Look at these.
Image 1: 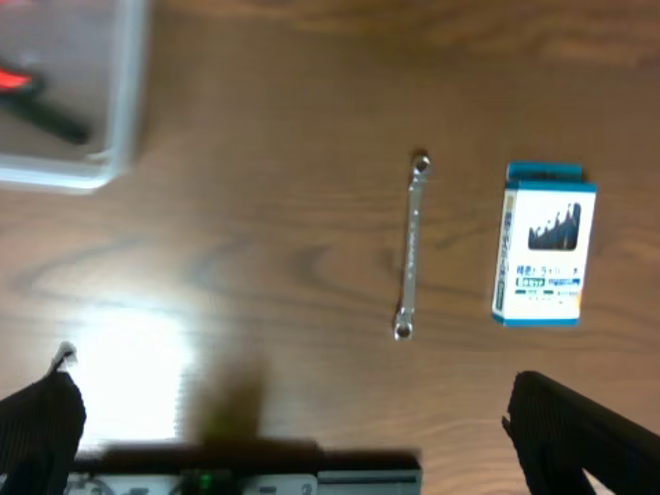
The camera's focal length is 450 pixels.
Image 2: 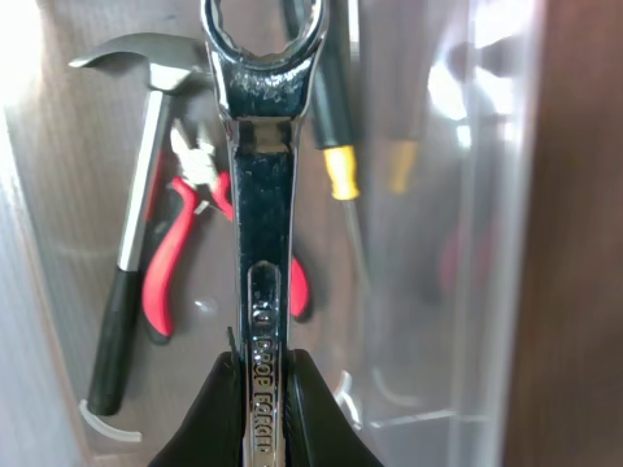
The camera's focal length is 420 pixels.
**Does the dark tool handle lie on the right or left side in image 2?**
left

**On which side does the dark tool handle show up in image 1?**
left

